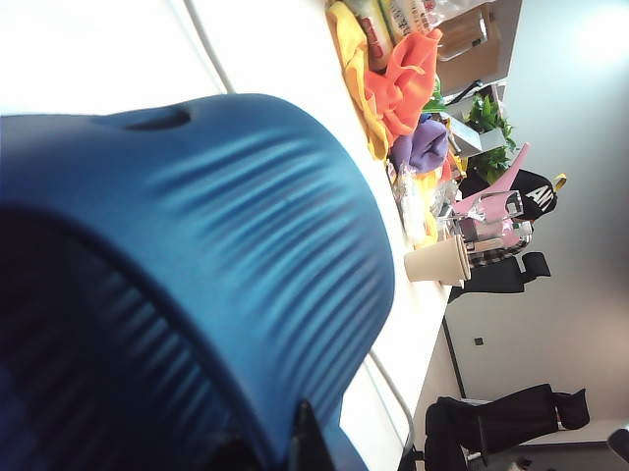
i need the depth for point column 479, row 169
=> 1502 millimeters
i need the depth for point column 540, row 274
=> 3268 millimeters
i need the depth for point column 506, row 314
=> 4196 millimeters
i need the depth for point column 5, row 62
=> 178 millimeters
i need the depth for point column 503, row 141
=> 1342 millimeters
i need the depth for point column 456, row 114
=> 1577 millimeters
